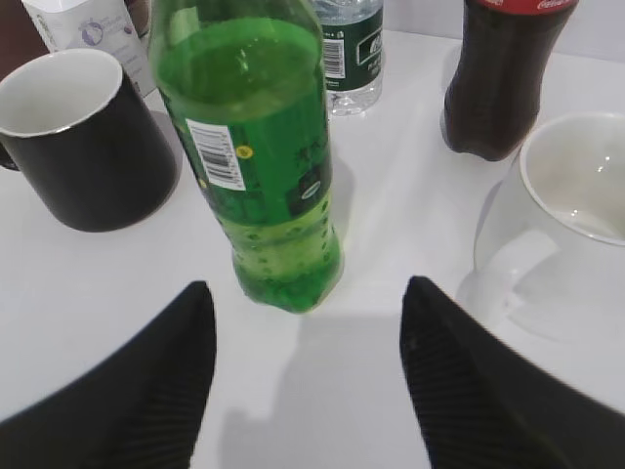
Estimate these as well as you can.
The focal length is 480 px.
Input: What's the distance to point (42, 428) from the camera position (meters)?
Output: 0.064 meters
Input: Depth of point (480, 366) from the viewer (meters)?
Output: 0.080 meters
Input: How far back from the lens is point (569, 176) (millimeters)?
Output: 259 millimeters
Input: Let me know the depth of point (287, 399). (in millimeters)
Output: 233 millimeters
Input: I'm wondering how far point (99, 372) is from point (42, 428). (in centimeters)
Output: 1.6 centimeters
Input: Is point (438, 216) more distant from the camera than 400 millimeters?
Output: No
